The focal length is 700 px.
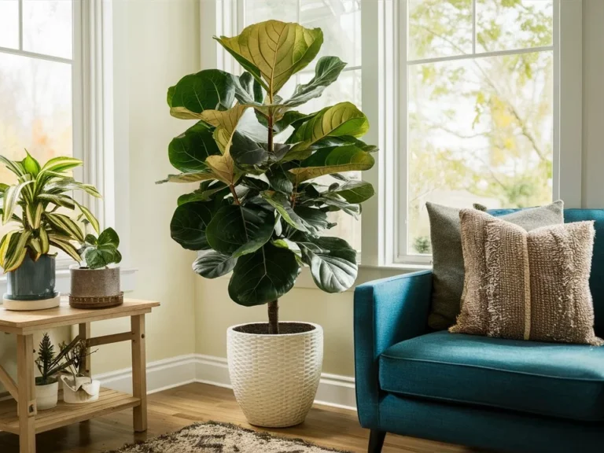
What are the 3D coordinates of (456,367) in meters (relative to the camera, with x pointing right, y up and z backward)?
(0.49, -0.45, -2.25)

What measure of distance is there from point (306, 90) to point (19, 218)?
50.2 inches

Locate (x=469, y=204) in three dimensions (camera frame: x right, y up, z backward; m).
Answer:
(0.76, 0.10, -3.23)

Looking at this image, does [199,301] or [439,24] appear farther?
[199,301]

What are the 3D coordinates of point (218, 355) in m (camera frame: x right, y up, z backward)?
(-0.46, -0.71, -3.81)

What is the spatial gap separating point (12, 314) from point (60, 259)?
0.70 metres

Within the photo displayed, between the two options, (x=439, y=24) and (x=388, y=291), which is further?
(x=439, y=24)

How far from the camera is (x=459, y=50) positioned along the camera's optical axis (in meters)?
3.25

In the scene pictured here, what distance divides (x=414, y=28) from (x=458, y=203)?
875 mm

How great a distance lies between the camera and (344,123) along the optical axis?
2.76m

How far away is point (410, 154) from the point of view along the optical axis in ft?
11.1

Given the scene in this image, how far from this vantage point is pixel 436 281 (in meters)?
2.83

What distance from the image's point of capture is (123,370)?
11.4 feet

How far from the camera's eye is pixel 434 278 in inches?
112

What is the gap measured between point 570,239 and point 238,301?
4.03 feet

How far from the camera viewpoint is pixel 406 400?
2400 millimetres

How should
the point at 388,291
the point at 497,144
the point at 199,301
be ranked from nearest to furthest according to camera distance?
the point at 388,291 → the point at 497,144 → the point at 199,301

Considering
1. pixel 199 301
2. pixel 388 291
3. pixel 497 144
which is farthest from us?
pixel 199 301

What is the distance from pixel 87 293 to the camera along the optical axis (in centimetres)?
278

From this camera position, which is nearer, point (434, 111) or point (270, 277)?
point (270, 277)

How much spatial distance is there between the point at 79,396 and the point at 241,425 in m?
0.71

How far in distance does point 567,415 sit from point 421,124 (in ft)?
5.46

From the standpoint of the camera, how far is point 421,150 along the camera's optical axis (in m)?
3.37
